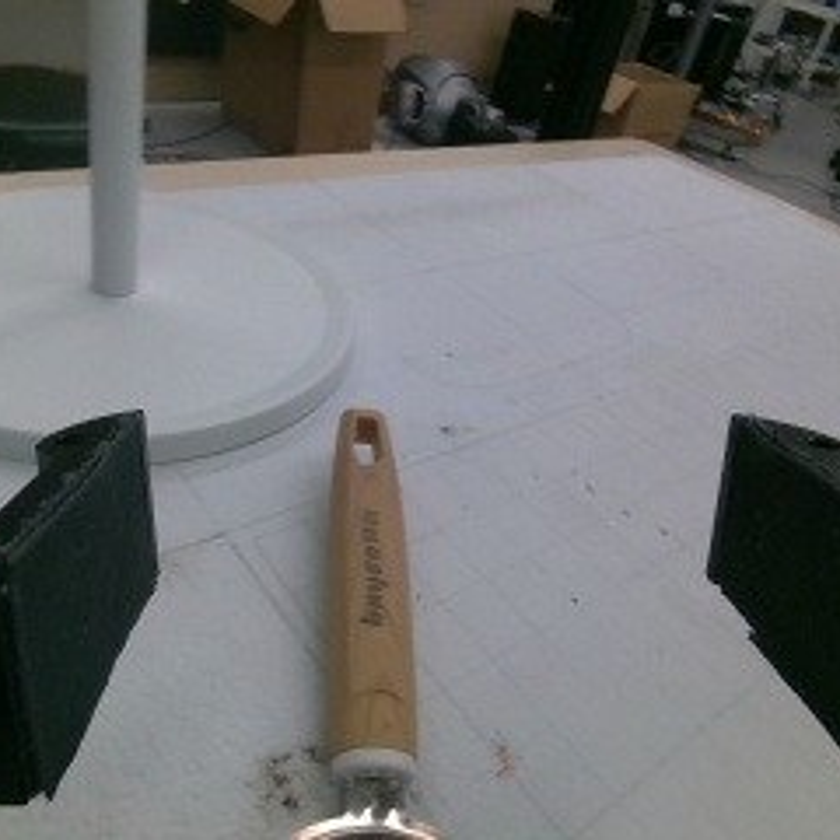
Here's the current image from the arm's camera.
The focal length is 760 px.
The brown cardboard box at (306, 43) is the goal: which vertical direction on screen gets the wooden handle there? Up
Estimate the width of the wooden handle: is it below 48 millimeters? Yes or no? Yes
From the camera's viewpoint, does the wooden handle sit closer or farther than the brown cardboard box at (306, 43)? Closer
